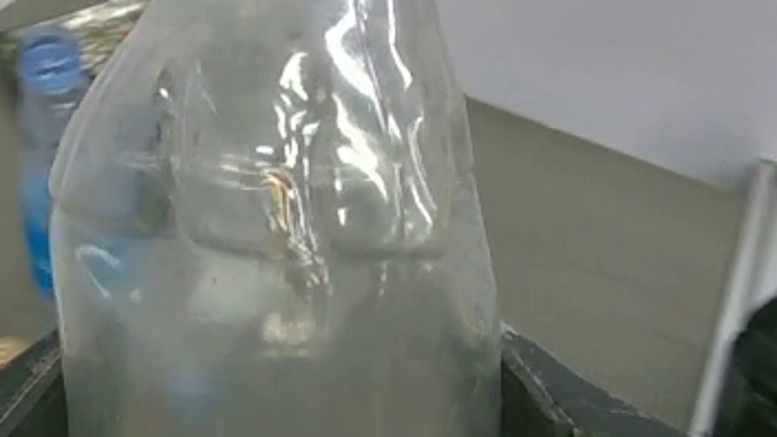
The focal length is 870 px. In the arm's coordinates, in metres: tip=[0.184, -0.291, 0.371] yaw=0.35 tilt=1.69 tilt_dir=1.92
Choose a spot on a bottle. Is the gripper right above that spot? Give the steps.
Bottle: at (279, 292)
Spot straight below the gripper: (288, 328)
Offset right in the image ≈ -0.003 m
Offset up in the image ≈ -0.036 m (measured in the arm's xy plane; from this camera angle, the point appears above the landing spot)
Image right, in the arm's axes = (cos(yaw), sin(yaw)) = (cos(0.35), sin(0.35)) = (0.939, 0.343)
Image up, in the arm's axes = (-sin(yaw), cos(yaw)) = (-0.343, 0.939)
Move = offset right · image right + offset up · image up = -0.003 · (0.939, 0.343) + (-0.036) · (-0.343, 0.939) = (0.010, -0.035) m
Target = tip + move = (0.184, -0.291) + (0.010, -0.035) = (0.194, -0.326) m
Length of the move = √(0.010² + (-0.035)²) = 0.036 m
Lined up (within 0.02 m)? 0.036 ≥ 0.02, so no
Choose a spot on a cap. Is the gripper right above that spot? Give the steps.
Cap: at (47, 60)
Spot straight below the gripper: (288, 328)
Offset right in the image ≈ -0.122 m
Offset up in the image ≈ 0.289 m
Image right, in the arm's axes = (cos(yaw), sin(yaw)) = (cos(0.35), sin(0.35)) = (0.939, 0.343)
Image up, in the arm's axes = (-sin(yaw), cos(yaw)) = (-0.343, 0.939)
Move = offset right · image right + offset up · image up = -0.122 · (0.939, 0.343) + 0.289 · (-0.343, 0.939) = (-0.214, 0.230) m
Target = tip + move = (0.184, -0.291) + (-0.214, 0.230) = (-0.030, -0.061) m
Length of the move = √((-0.214)² + 0.230²) = 0.314 m
Lined up (within 0.02 m)? 0.314 ≥ 0.02, so no
